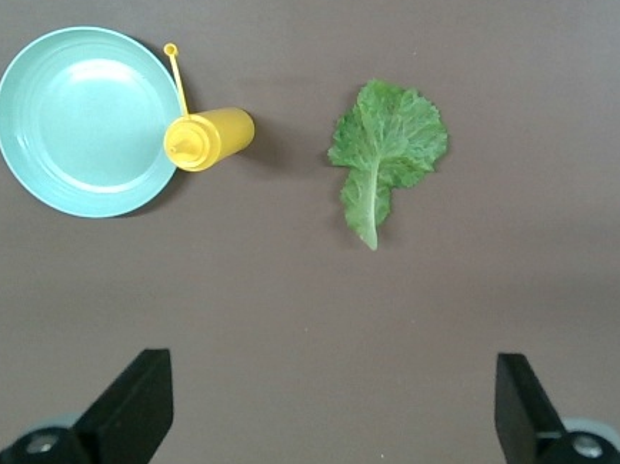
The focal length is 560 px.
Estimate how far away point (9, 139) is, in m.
0.573
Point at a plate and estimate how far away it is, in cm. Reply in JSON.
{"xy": [85, 100], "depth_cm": 58.2}
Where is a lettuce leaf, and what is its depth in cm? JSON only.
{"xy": [390, 139], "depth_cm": 57.7}
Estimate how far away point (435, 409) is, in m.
0.636
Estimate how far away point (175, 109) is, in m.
0.574
